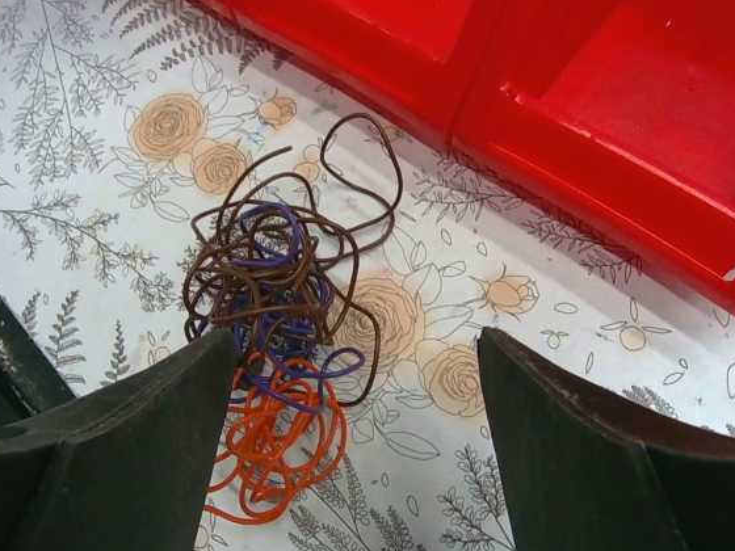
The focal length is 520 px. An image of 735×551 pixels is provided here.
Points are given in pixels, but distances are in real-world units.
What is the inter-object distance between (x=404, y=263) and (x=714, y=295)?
10.8 cm

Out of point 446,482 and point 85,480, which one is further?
point 446,482

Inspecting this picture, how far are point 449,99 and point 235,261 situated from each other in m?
0.101

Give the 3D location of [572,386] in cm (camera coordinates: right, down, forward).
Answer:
(3.9, 2.1, 9.9)

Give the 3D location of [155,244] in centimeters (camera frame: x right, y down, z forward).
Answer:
(-9.7, -1.4, 23.5)

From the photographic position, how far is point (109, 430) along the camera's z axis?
77mm

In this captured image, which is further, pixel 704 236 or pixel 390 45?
pixel 390 45

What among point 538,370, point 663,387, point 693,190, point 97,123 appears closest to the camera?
point 538,370

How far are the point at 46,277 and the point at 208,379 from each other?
0.531 feet

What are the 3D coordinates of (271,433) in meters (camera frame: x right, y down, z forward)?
(-0.034, 0.056, 0.182)

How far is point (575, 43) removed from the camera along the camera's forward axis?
22.1 centimetres

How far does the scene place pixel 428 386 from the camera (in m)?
0.197

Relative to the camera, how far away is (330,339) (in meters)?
0.205

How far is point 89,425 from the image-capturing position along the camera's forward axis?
78 mm

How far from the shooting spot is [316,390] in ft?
0.653

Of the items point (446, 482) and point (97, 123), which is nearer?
point (446, 482)

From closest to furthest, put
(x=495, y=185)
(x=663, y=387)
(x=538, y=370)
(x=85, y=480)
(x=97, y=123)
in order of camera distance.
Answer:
1. (x=85, y=480)
2. (x=538, y=370)
3. (x=663, y=387)
4. (x=495, y=185)
5. (x=97, y=123)

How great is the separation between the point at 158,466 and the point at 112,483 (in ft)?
0.058

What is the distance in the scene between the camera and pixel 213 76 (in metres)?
0.263

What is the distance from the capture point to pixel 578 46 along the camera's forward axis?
0.225 metres

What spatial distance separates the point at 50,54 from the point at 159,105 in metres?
0.085

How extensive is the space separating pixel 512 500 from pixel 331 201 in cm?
14.8

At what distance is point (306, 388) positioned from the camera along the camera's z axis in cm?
19.3
